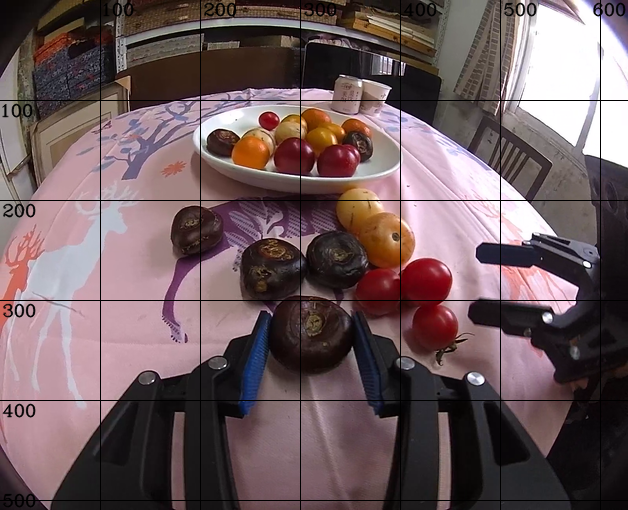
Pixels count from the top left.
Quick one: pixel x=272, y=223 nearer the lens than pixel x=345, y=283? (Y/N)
N
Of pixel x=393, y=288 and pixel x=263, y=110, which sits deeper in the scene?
pixel x=263, y=110
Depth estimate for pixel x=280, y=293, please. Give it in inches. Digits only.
5.7
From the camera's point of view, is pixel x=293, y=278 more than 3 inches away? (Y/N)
Y
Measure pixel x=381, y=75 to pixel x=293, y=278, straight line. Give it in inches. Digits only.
110.9
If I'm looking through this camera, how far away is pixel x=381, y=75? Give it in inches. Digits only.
77.7
